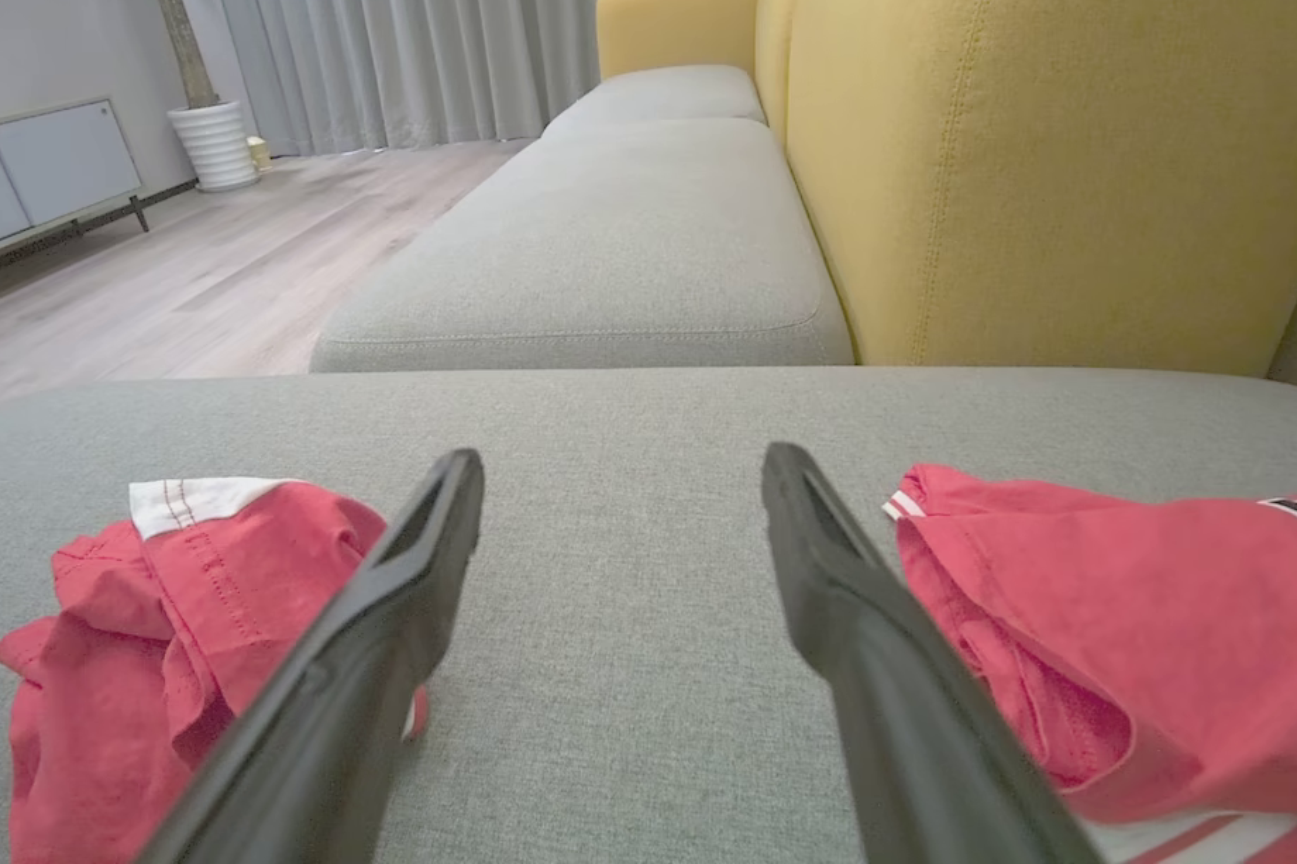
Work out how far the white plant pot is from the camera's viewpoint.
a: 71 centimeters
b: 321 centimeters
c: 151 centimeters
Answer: b
